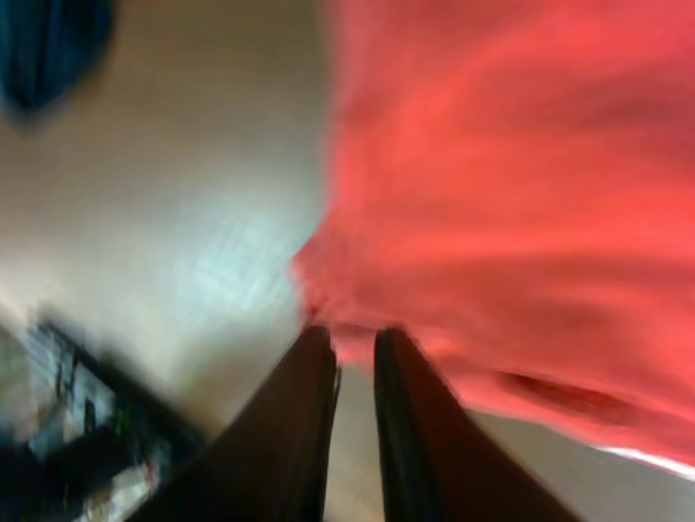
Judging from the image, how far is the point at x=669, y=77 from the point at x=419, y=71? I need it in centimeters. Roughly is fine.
10
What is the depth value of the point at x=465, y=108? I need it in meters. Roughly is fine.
0.22
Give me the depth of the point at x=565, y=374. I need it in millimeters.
229
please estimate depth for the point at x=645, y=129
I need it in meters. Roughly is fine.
0.19
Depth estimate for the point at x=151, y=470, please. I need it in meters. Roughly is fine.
0.44
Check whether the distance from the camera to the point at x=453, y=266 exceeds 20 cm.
Yes.
